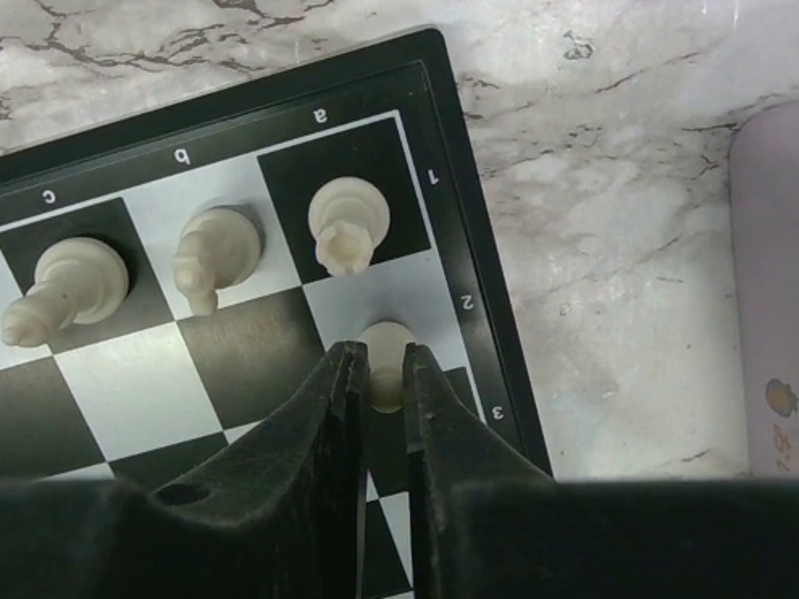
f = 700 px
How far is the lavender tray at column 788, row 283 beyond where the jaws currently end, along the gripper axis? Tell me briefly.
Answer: Still 18 mm.
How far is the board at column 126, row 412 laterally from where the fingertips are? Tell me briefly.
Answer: About 65 mm to the left, I think.
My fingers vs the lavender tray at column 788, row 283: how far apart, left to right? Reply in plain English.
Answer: 91 mm to the right to line up with the lavender tray at column 788, row 283.
